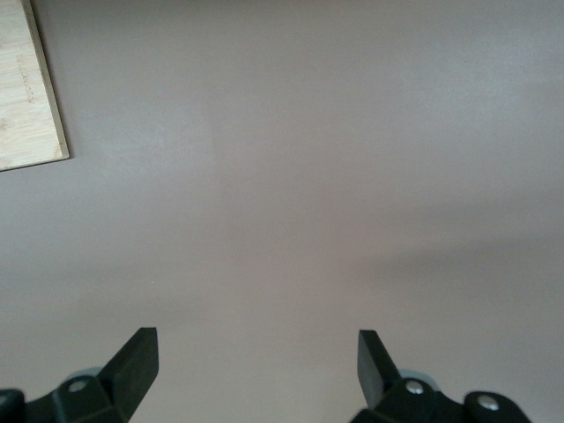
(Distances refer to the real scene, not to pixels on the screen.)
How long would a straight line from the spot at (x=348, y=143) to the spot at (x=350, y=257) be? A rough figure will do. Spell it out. Eighteen centimetres.
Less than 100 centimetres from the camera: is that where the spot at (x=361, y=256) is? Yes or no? Yes.
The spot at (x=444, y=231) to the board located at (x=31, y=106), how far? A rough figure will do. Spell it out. Sixty-six centimetres.
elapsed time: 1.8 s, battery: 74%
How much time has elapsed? 1.8 s
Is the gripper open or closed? The gripper is open, with its two fingers spread apart.
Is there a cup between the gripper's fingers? No
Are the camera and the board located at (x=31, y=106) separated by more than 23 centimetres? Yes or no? Yes.
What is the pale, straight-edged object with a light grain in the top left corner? A wooden board
